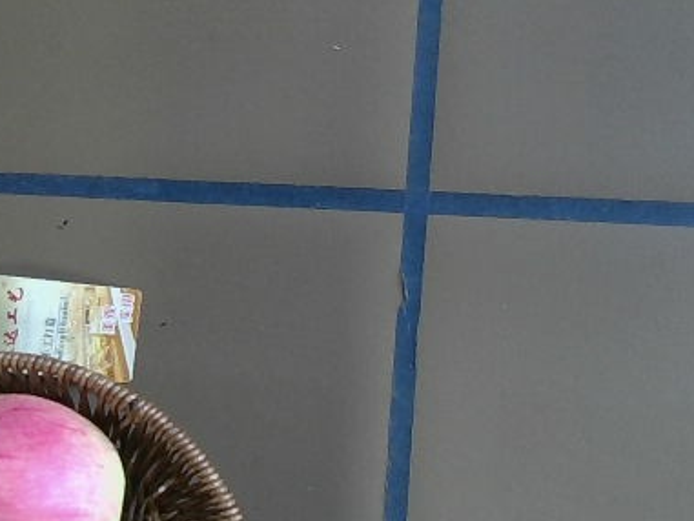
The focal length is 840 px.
[request] What's the depth to the paper tag at pixel column 57, row 323? (in metres)
[reply] 0.372 metres
[request] What's the camera's distance to the point at column 418, row 501? (in metres)
[reply] 0.358 metres
[request] Give the depth of the point at column 663, row 303 relative to the camera. (in metres)
[reply] 0.350 metres
[request] What's the depth to the point at column 529, row 68? (in metres)
[reply] 0.363 metres
[request] How far away does the point at column 412, row 157 sit from the point where this was shot? (in metres)
[reply] 0.367 metres
[request] Between the paper tag at pixel column 57, row 323 and the point at column 257, row 343, how far is it? (in metres)
[reply] 0.089 metres
[request] Is distance camera to the point at column 492, row 467 smaller than 0.9 metres? Return a boolean.
[reply] True
